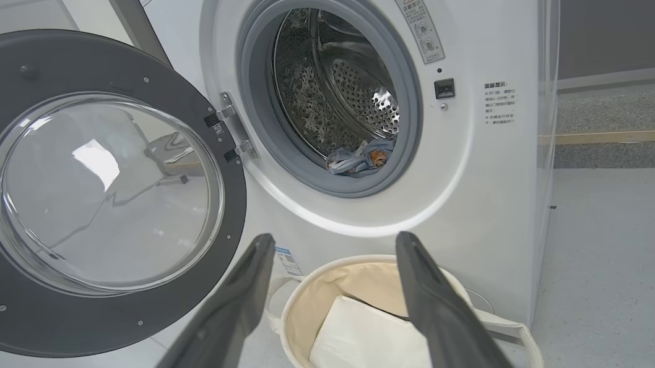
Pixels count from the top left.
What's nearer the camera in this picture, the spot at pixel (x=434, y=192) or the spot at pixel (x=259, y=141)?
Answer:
spot at pixel (x=434, y=192)
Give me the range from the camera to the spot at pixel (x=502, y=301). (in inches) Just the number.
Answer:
18.7
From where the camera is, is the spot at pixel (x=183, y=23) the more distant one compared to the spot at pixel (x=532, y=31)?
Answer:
Yes
